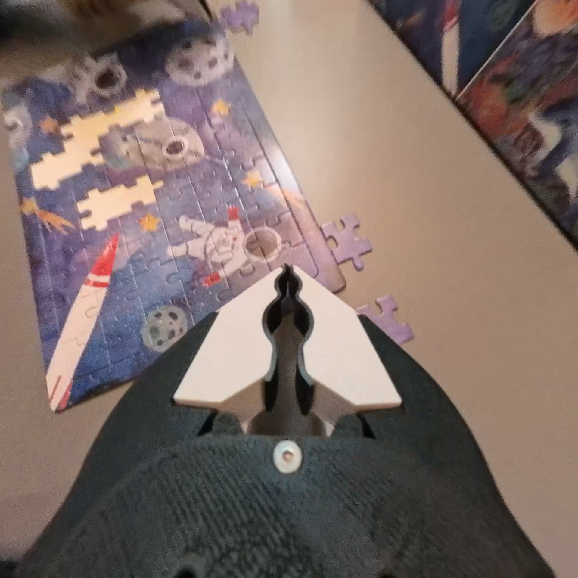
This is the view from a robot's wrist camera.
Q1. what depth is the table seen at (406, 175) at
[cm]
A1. about 18.1 cm

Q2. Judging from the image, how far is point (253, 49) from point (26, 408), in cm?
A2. about 33.2 cm

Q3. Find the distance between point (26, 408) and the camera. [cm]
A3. about 16.2 cm

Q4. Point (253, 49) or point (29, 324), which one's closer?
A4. point (29, 324)

